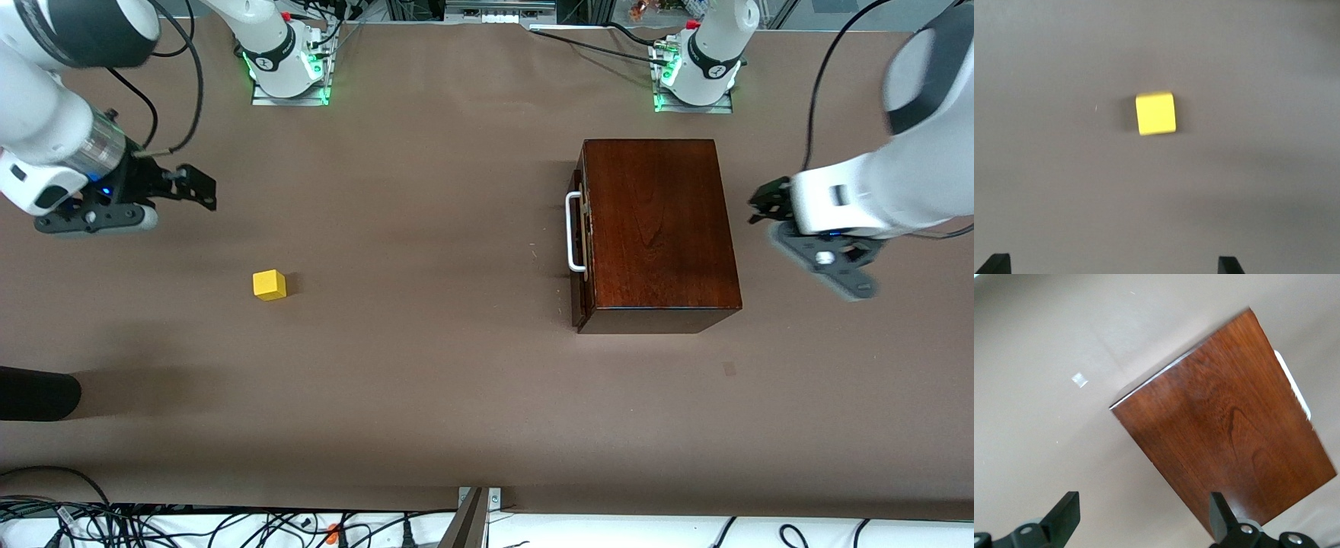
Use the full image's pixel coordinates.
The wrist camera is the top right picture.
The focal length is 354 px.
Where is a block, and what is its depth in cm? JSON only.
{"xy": [1156, 113], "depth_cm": 48.7}
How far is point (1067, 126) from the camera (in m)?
0.52
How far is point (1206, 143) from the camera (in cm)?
52.1
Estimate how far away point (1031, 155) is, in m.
0.53
